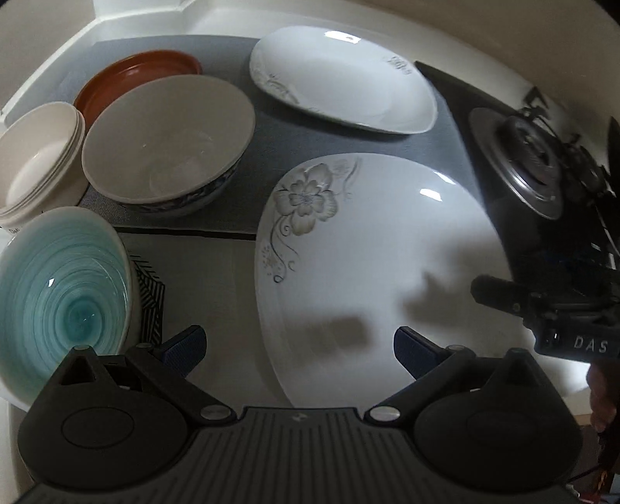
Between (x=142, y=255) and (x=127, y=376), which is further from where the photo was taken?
(x=142, y=255)

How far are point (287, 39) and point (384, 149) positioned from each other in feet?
0.525

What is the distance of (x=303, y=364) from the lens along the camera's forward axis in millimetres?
140

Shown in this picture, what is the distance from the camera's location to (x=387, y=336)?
0.516 feet

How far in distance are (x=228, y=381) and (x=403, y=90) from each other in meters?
0.304

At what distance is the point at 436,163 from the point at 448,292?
111 mm

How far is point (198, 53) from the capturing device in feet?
0.753

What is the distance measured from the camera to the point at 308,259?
0.162 m

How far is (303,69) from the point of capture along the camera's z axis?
0.235 m

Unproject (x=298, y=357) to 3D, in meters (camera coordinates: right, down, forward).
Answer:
(-0.004, 0.052, 0.141)

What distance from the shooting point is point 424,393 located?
0.066 m

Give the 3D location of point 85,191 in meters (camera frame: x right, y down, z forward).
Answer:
(-0.163, -0.048, 0.158)

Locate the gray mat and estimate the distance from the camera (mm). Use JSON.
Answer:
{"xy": [271, 155], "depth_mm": 187}

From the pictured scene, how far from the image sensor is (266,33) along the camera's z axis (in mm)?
281

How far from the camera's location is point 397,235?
0.179 metres

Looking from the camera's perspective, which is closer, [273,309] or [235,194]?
[273,309]

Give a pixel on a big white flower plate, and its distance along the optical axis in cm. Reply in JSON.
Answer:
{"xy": [372, 263], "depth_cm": 17.0}

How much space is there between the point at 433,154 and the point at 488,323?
145 mm

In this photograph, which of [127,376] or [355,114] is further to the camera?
[355,114]
